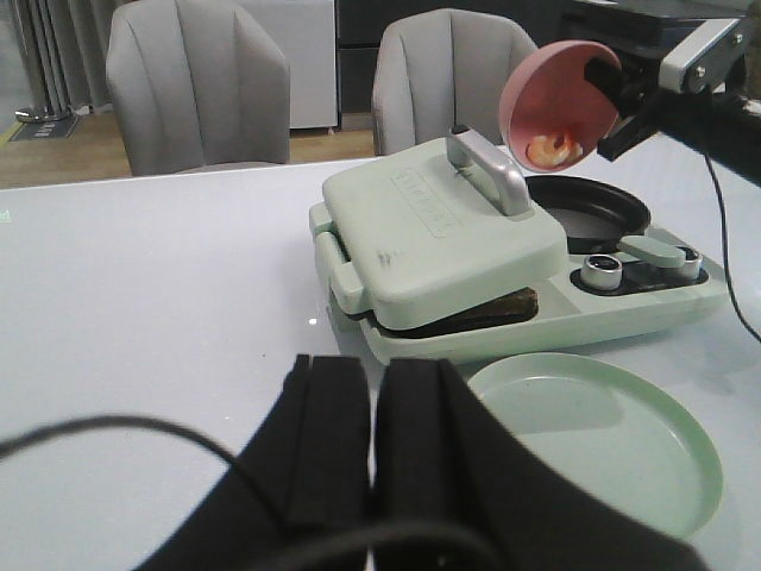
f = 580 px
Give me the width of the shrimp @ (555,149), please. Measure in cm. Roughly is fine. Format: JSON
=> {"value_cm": 3}
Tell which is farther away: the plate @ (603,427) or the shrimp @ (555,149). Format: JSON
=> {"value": "shrimp"}
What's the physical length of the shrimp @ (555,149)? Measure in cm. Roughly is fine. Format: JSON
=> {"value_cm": 6}
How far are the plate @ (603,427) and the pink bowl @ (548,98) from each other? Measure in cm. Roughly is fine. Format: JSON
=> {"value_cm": 33}
